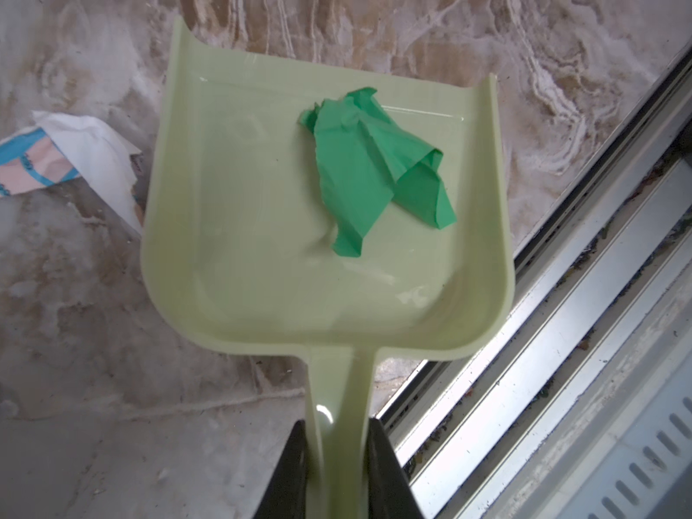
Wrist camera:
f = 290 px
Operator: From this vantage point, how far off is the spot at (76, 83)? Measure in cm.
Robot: It's 13.9 cm away.
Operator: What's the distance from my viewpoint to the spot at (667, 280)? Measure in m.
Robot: Close to 0.166 m.
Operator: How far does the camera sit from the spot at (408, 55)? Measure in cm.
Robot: About 15.5 cm.
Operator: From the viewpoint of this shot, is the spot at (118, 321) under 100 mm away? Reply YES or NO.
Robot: NO
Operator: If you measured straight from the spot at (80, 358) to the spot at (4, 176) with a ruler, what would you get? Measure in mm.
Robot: That's roughly 81 mm.
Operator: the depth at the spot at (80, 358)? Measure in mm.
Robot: The camera is 134 mm from the spot at (80, 358).
